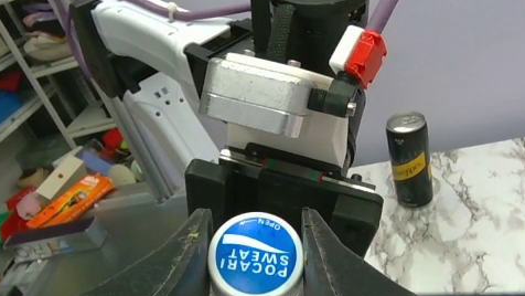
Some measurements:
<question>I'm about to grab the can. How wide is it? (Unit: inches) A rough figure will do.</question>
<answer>2</answer>
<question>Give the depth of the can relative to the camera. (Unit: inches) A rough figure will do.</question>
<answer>23</answer>
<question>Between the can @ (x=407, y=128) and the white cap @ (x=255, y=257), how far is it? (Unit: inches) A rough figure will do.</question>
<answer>21</answer>
